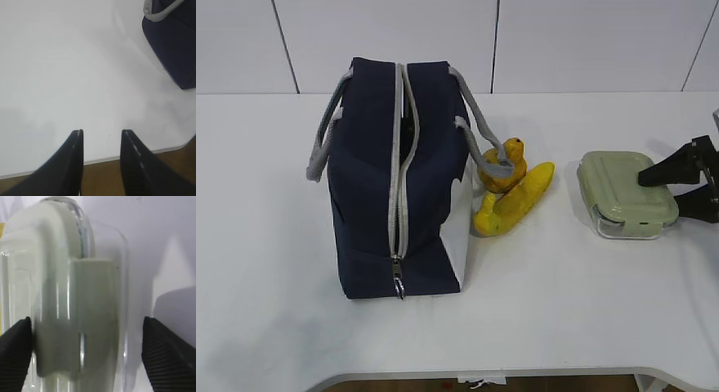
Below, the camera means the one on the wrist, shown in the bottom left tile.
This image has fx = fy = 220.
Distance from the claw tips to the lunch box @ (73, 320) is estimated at 25 millimetres.
